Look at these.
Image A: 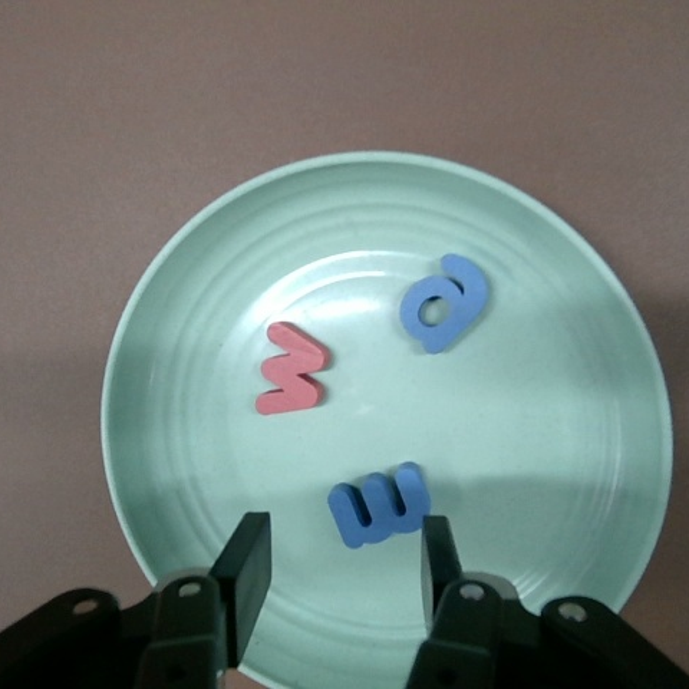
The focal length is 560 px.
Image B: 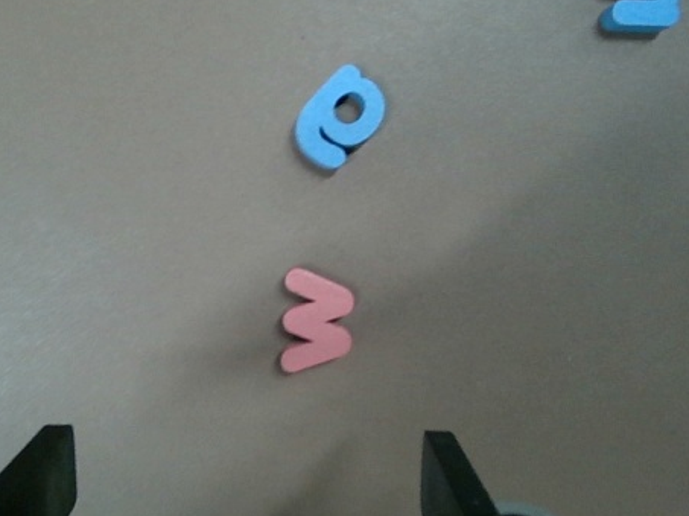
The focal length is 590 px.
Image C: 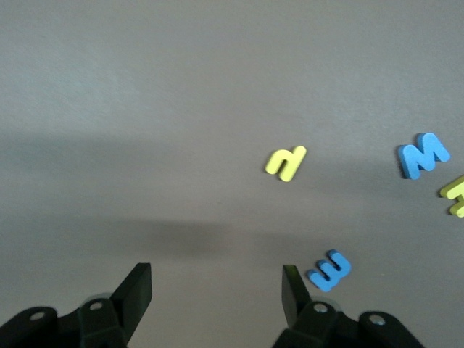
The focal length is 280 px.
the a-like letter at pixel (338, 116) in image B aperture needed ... 2.4 centimeters
